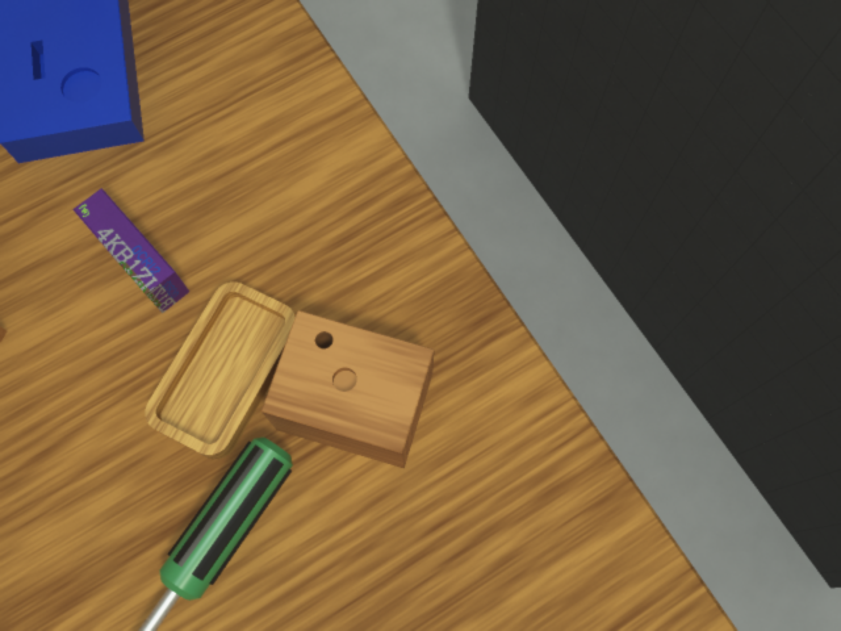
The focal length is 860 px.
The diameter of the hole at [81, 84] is 2.0 centimeters.
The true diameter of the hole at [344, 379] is 1.0 centimeters.
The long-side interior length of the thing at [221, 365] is 6.8 centimeters.
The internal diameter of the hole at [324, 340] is 0.8 centimeters.
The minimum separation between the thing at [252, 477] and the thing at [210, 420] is 0.7 centimeters.
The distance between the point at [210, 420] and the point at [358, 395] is 7.9 centimeters.
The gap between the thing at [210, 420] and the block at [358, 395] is 0.6 centimeters.
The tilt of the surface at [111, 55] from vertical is 90 deg.
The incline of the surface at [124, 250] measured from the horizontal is 0 deg.
